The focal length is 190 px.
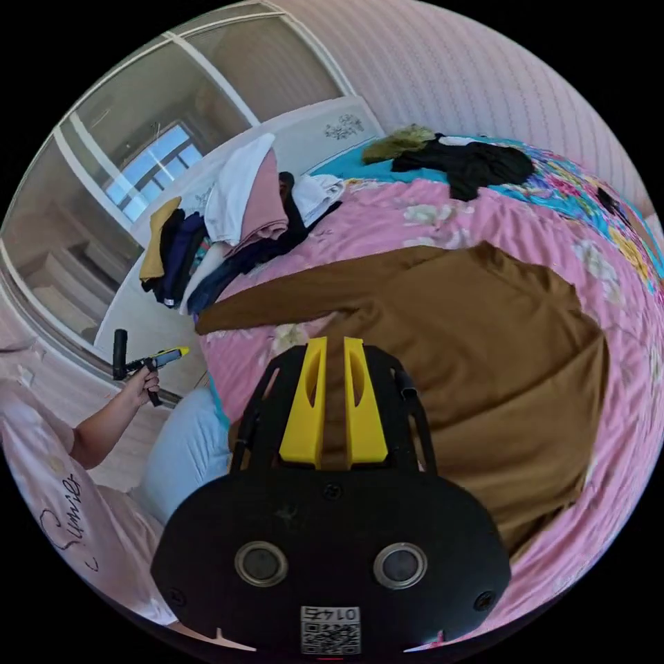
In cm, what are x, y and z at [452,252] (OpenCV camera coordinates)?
(21.9, -15.7, 29.2)

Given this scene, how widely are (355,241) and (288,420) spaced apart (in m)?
0.435

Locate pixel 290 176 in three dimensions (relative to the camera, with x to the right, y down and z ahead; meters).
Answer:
(-0.142, -0.553, 0.519)

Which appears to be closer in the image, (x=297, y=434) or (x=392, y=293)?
(x=297, y=434)

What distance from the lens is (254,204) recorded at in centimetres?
40.5

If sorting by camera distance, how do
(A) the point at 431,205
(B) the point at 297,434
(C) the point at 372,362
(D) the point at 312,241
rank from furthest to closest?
(D) the point at 312,241, (A) the point at 431,205, (C) the point at 372,362, (B) the point at 297,434

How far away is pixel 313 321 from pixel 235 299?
11.95 inches

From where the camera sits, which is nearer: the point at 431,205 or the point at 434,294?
the point at 434,294

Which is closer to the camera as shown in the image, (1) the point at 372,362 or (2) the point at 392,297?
(1) the point at 372,362

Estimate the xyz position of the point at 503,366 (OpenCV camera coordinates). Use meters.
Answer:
(0.212, 0.034, 0.182)

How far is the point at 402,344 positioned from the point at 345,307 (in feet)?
0.379

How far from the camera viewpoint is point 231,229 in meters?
0.421

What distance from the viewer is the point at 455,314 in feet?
0.793

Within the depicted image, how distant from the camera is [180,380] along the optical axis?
1408 millimetres

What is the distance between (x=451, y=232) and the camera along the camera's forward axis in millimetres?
313

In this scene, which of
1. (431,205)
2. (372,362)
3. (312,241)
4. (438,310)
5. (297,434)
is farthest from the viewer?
(312,241)

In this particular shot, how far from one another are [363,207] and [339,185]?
0.154 meters

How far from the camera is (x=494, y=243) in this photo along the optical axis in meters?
0.253

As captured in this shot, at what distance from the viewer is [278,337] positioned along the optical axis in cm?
36.6

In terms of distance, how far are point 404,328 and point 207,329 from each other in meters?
0.552

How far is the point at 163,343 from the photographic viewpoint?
119.1 centimetres

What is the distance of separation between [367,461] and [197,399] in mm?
543

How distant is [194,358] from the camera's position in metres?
1.427
